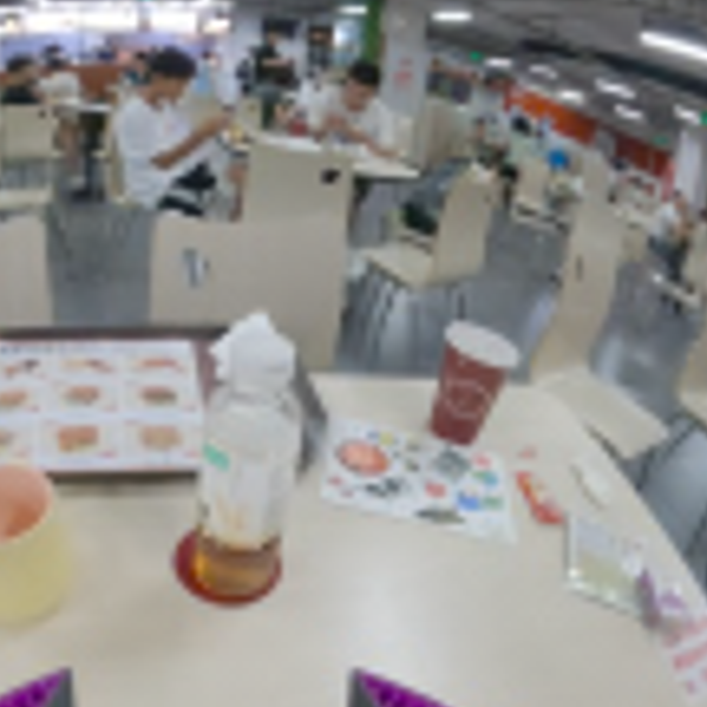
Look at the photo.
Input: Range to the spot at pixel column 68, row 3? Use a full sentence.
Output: The camera is separated from the spot at pixel column 68, row 3 by 19.0 feet.
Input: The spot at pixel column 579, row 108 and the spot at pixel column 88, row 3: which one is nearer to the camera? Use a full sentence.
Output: Measured from the camera, the closer of the spot at pixel column 579, row 108 and the spot at pixel column 88, row 3 is the spot at pixel column 88, row 3.
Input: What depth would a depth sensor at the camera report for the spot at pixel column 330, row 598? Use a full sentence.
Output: The depth of the spot at pixel column 330, row 598 is 1.4 feet.
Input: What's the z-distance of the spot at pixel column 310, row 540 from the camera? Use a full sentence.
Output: Along the camera's viewing axis, the spot at pixel column 310, row 540 is 1.6 feet out.
